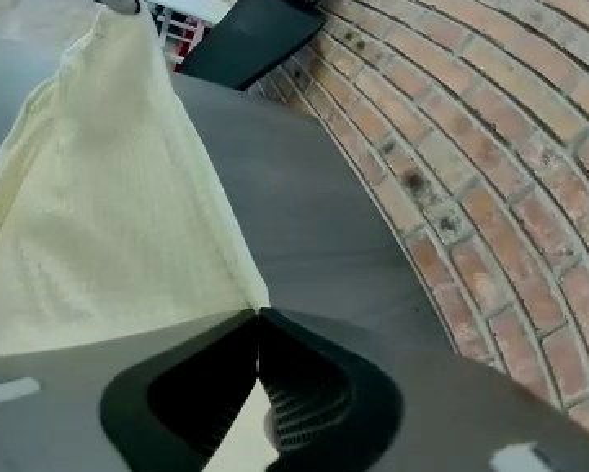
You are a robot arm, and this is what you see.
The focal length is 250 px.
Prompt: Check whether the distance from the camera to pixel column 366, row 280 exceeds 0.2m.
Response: Yes

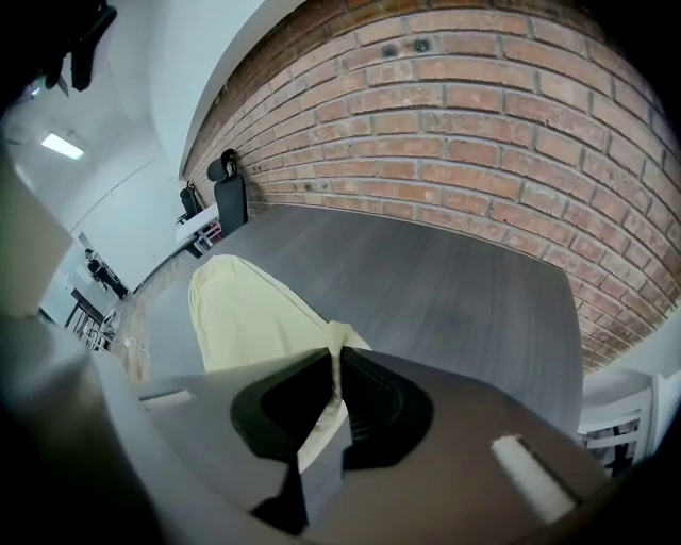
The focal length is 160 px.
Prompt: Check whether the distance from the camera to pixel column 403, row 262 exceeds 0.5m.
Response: No

